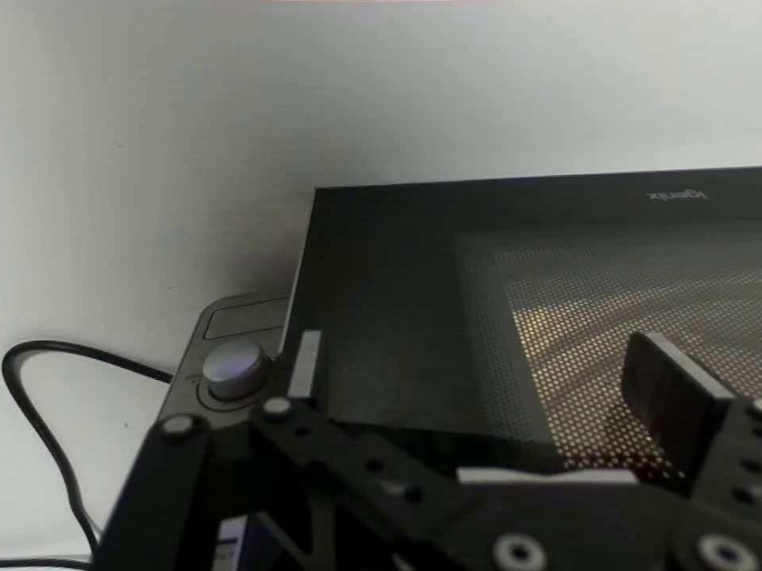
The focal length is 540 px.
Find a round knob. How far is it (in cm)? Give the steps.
Location: (236, 369)
Edges: (206, 380), (267, 356)
Span in pixels = sqrt((267 - 206)^2 + (380 - 356)^2) = 66 px
Physical span ≈ 3.0 cm
Distance from the camera = focal length * physical span / span in pixels = 540 * 3.0 / 66 = 24.5 cm
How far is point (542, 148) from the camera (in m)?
0.289
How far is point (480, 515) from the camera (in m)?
0.077
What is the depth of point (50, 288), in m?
0.346
